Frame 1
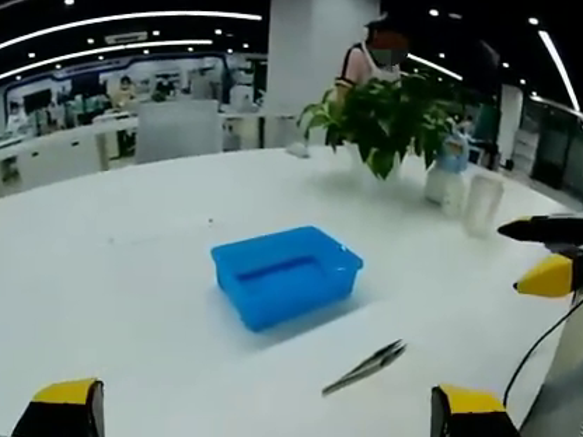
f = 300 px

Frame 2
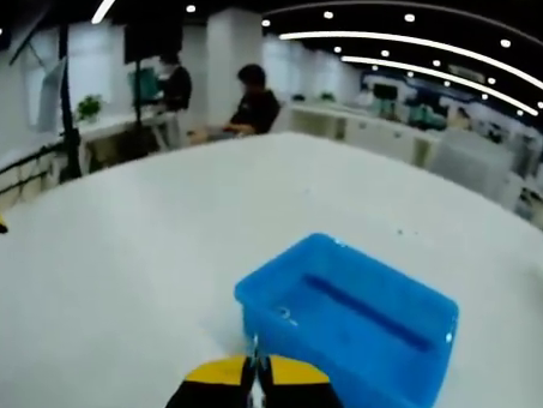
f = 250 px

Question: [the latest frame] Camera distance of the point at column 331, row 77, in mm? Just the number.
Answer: 5123

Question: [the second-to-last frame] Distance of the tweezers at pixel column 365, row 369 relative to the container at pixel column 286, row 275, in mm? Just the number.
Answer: 186

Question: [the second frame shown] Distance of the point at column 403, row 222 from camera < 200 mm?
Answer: no

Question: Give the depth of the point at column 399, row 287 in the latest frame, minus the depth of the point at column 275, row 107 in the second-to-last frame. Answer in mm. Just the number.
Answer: -2875

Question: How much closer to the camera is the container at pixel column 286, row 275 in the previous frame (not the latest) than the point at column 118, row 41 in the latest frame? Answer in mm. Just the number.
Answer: 2480

